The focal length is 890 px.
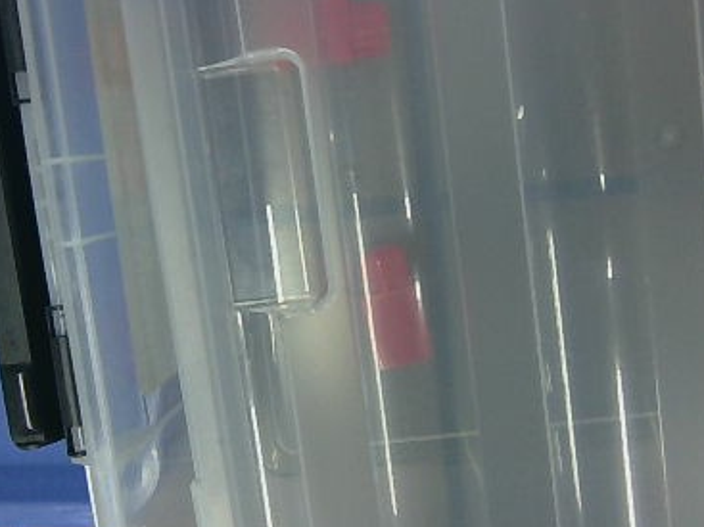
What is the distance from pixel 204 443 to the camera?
0.283m

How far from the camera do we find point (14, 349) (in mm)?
327

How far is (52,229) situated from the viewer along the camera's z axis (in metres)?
0.300

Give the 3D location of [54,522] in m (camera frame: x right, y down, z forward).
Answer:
(-0.156, 0.136, 0.473)

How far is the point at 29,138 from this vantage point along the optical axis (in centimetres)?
30.3

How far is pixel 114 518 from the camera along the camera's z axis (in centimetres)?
31.3

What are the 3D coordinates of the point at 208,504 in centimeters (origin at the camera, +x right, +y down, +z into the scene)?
(-4.6, 7.7, 28.6)

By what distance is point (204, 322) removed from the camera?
0.928ft

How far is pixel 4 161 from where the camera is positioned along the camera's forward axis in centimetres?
31.8

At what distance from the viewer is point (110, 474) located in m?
0.311

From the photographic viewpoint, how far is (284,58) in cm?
28.2
